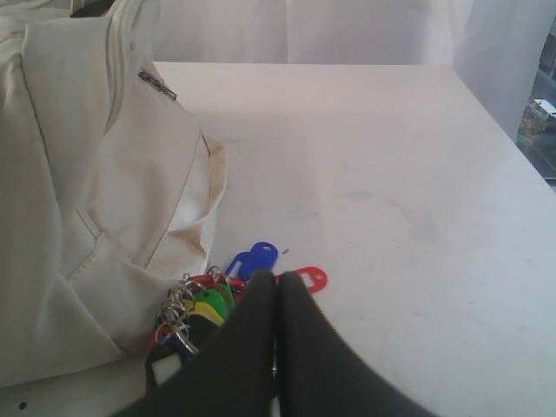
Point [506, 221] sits 39 centimeters from the camera.
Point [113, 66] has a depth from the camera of 24 centimeters.
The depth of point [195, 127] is 44 centimeters.
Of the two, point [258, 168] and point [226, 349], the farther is point [258, 168].
